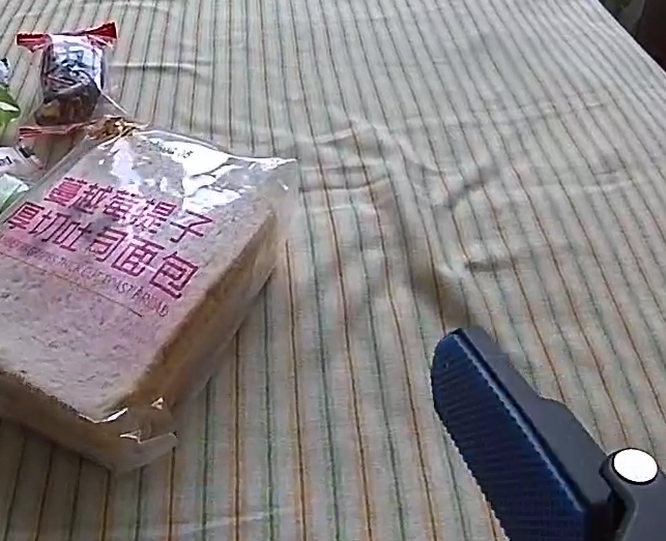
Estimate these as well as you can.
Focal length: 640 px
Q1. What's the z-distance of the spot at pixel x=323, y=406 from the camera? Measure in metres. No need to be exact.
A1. The depth is 0.20 metres.

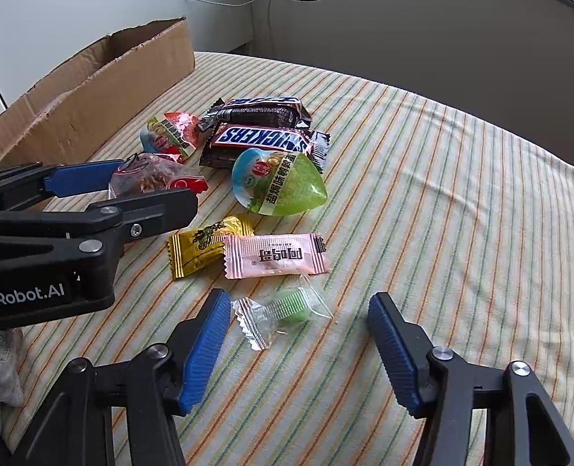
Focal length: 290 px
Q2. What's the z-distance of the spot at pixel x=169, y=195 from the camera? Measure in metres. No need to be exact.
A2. The depth is 0.11 metres.

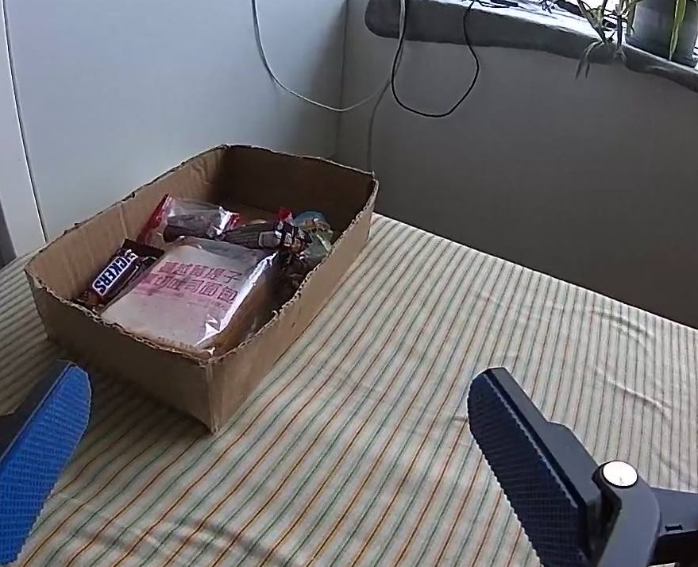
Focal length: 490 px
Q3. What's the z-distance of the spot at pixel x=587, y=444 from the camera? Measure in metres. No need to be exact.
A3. The depth is 0.29 metres.

